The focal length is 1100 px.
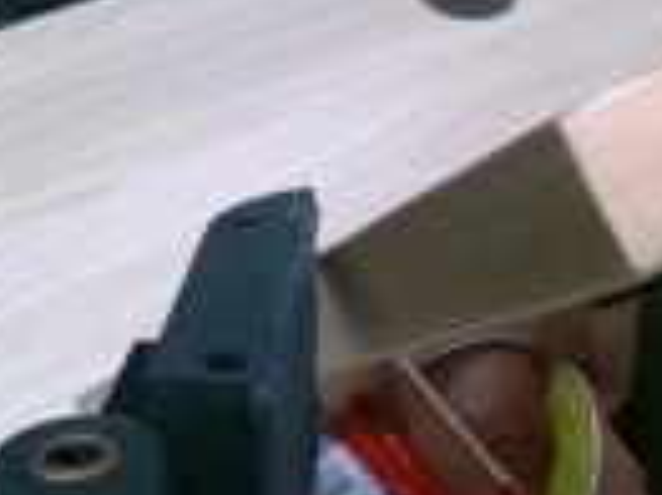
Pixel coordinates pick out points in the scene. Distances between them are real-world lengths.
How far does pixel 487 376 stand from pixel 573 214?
240mm

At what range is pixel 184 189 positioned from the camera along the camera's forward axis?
43.7 centimetres

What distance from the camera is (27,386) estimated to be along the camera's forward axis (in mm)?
373

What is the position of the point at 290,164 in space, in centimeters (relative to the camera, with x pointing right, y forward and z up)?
(-1.6, 44.8, 3.4)

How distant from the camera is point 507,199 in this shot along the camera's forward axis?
81 millimetres

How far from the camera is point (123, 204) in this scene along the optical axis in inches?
16.93

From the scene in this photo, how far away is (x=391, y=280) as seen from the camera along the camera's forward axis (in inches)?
4.00

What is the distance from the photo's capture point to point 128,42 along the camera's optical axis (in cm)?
49.6

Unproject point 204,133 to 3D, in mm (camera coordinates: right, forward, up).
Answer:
(-52, 458, 47)

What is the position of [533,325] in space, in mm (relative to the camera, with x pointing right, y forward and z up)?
(63, 338, -24)

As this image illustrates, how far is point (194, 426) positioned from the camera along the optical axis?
76mm

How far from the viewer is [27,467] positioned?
0.232 ft

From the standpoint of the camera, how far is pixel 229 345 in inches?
3.13
